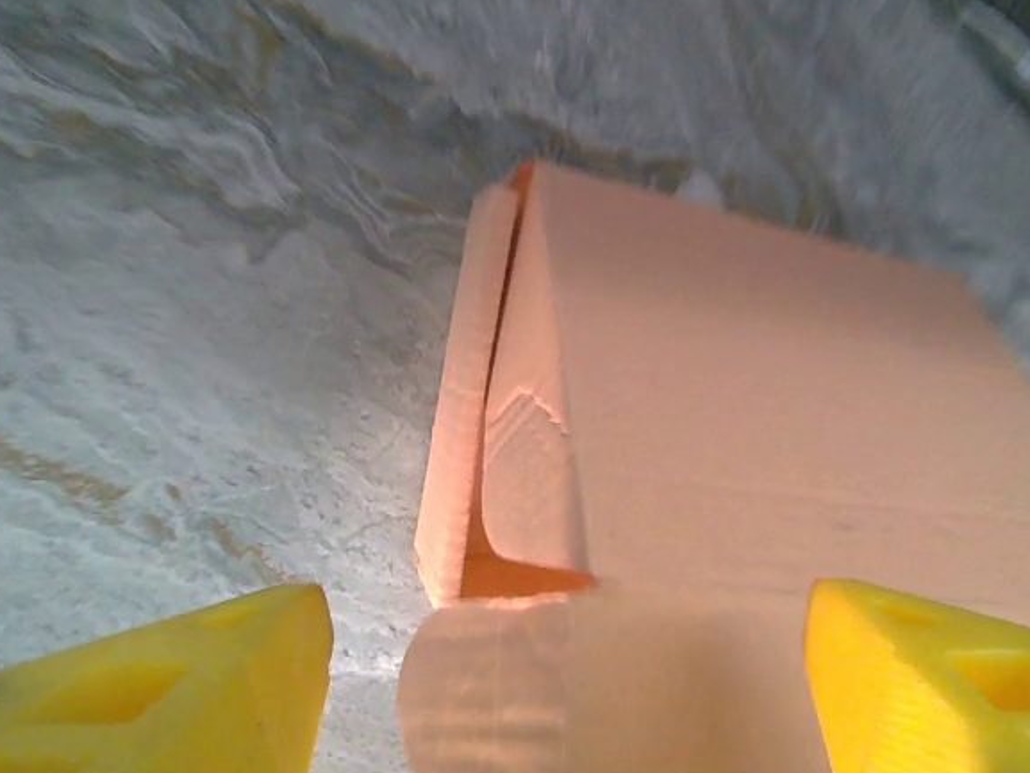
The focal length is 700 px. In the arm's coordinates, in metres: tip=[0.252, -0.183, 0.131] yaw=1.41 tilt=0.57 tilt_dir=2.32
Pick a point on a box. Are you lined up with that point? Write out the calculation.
Box: pixel (761, 413)
Spot straight below the gripper: (422, 485)
Gap right in the image ≈ 0.056 m
Gap up in the image ≈ 0.023 m
Image right, in the arm's axes = (cos(yaw), sin(yaw)) = (cos(1.41), sin(1.41)) = (0.160, 0.987)
Image up, in the arm's axes = (-sin(yaw), cos(yaw)) = (-0.987, 0.160)
Move = gap right × image right + gap up × image up = 0.056 × (0.160, 0.987) + 0.023 × (-0.987, 0.160) = (-0.014, 0.059) m
Goal = tip + move = (0.252, -0.183) + (-0.014, 0.059) = (0.238, -0.124) m
Length of the move = √((-0.014)² + 0.059²) = 0.061 m
Lined up (within 0.02 m)? 0.061 ≥ 0.02, so no
